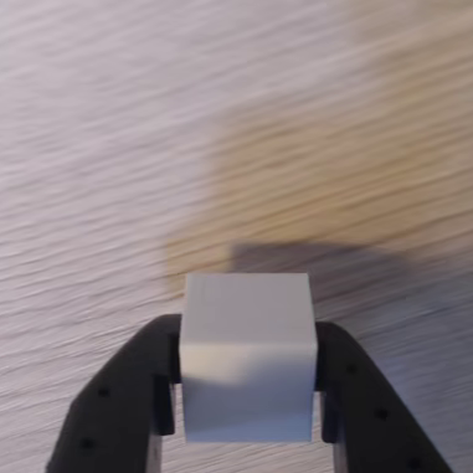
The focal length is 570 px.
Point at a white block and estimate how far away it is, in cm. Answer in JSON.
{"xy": [248, 328], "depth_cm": 10.8}
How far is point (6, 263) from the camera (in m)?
0.135
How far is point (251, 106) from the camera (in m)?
0.124
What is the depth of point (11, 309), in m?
0.140
